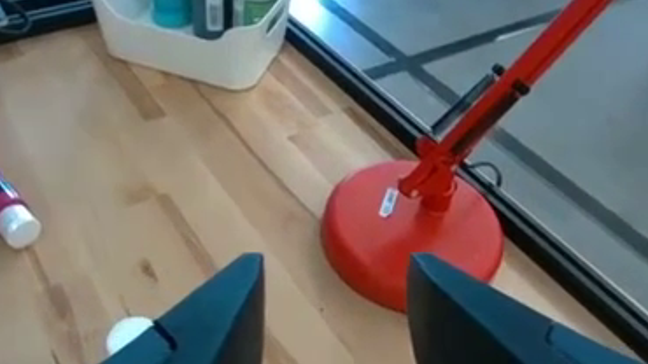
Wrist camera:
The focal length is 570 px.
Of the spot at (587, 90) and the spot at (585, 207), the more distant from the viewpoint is the spot at (587, 90).
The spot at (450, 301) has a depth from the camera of 0.08 meters.
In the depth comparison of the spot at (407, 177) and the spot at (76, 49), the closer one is the spot at (407, 177).
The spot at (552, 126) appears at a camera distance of 2.05 meters.
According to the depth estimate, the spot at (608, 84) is 2.27 meters from the camera.
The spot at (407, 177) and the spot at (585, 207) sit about 1.53 meters from each other.
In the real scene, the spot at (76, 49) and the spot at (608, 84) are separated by 2.16 meters, point to point.
